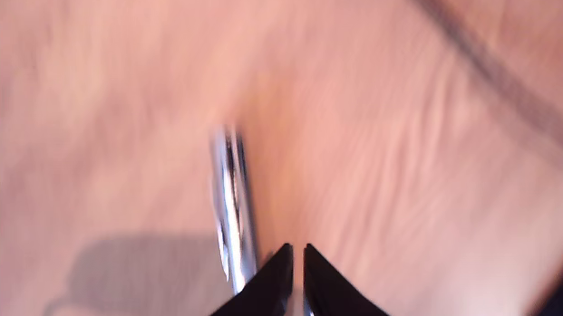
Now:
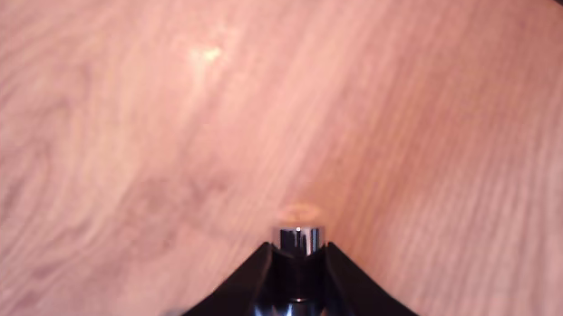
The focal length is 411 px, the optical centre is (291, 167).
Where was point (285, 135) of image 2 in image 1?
[219, 74]
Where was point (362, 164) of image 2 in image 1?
[272, 102]
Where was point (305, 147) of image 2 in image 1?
[233, 84]
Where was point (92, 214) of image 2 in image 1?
[68, 113]
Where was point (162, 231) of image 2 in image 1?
[122, 132]
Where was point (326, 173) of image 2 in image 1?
[246, 105]
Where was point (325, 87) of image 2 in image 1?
[253, 42]
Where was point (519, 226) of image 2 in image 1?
[367, 156]
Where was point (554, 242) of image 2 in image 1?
[387, 168]
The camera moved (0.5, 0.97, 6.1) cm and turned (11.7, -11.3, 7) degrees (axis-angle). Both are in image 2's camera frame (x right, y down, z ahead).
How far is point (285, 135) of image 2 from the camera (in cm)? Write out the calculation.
Match in image 1: (219, 74)
Lens distortion: small
Without the rotation = (219, 74) rotated by (-11.7, 11.3, -7) degrees = (296, 164)
Shift in y = 164 - 135 = 29 px
Pixels from centre = 164 - 167 = -3 px
Depth = (focal length * move down - pixels from centre * move ahead) / shift = (411 * 0.97 - (-3) * 6.1) / 29 = (398.67 - (-18.3)) / 29 = 416.97 / 29 = 14.4 cm
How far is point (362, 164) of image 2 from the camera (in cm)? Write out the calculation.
Match in image 1: (272, 102)
Lens distortion: small
Without the rotation = (272, 102) rotated by (-11.7, 11.3, -7) degrees = (351, 184)
Shift in y = 184 - 164 = 20 px
Pixels from centre = 184 - 167 = 17 px
Depth = (focal length * move down - pixels from centre * move ahead) / shift = (411 * 0.97 - 17 * 6.1) / 20 = (398.67 - 103.7) / 20 = 294.97 / 20 = 14.7 cm
